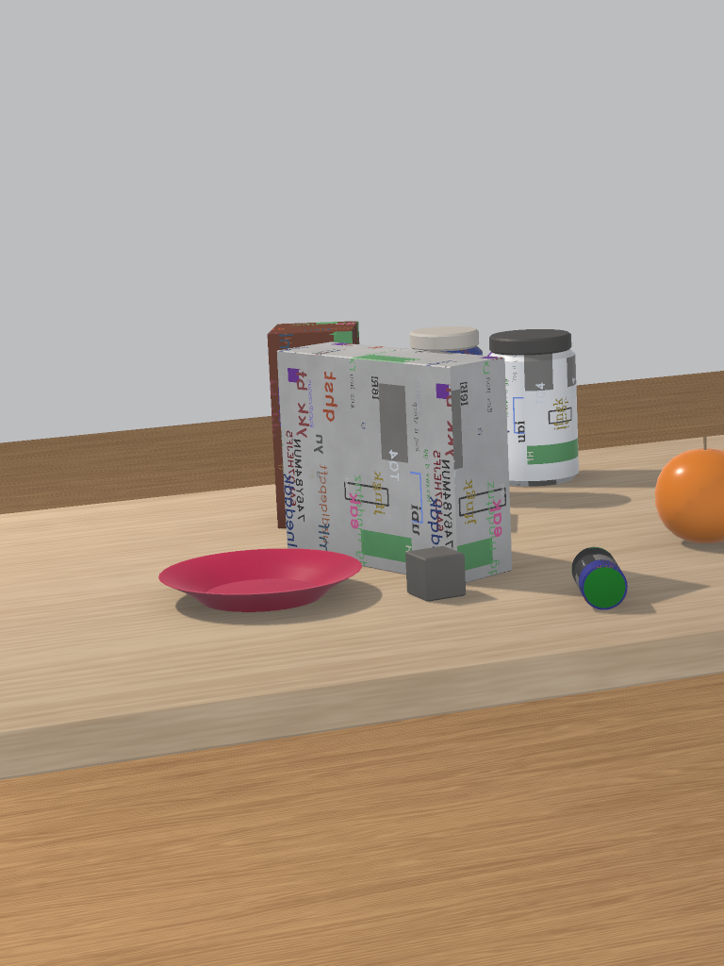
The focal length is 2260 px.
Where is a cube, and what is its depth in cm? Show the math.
Location: (436, 574)
Edges: (406, 575), (464, 572)
Span in the image = √((464 − 406)² + (575 − 572)²) = 58 px
Real span ≈ 4.4 cm
Depth = focal length × real span / span in the image = 2260 × 4.4 / 58 = 171.4 cm
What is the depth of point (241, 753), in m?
3.36
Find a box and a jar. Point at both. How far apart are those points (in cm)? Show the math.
Box: pixel (396, 454), depth ≈ 173.0 cm
Jar: pixel (539, 405), depth ≈ 205.4 cm
Offset in the image plane ≈ 14.4 cm
Depth offset = 205.4 − 173.0 = 32.4 cm
Total distance = √(offset in the image plane² + depth offset²) = √(14.4² + 32.4²) = 35.5 cm
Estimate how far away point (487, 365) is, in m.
1.70
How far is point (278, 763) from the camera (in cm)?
330.4
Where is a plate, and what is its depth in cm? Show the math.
Location: (260, 577)
Edges: (166, 585), (352, 575)
Span in the image = √((352 − 166)² + (585 − 575)²) = 186 px
Real span ≈ 13.7 cm
Depth = focal length × real span / span in the image = 2260 × 13.7 / 186 = 166.5 cm
